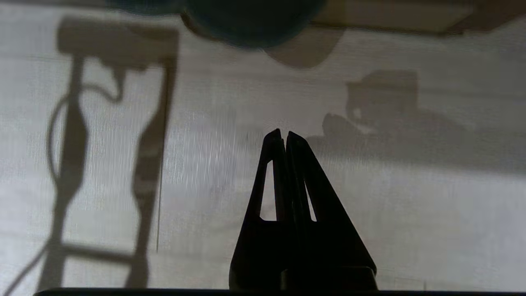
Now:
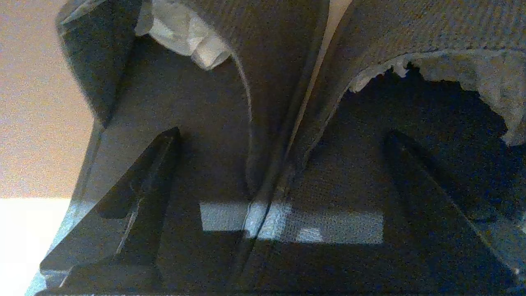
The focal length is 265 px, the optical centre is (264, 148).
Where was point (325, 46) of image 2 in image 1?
out of view
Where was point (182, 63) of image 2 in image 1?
out of view
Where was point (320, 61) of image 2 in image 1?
out of view
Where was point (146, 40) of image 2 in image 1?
out of view
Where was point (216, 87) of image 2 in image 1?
out of view
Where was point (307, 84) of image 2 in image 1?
out of view
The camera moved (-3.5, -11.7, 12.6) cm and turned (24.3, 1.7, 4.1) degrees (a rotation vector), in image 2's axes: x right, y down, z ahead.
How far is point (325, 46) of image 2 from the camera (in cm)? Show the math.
Match in image 1: out of view, so can't triangulate
Depth by eye ≈ 10.4 cm
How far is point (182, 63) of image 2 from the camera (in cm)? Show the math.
Match in image 1: out of view, so can't triangulate
Depth by eye ≈ 10.6 cm
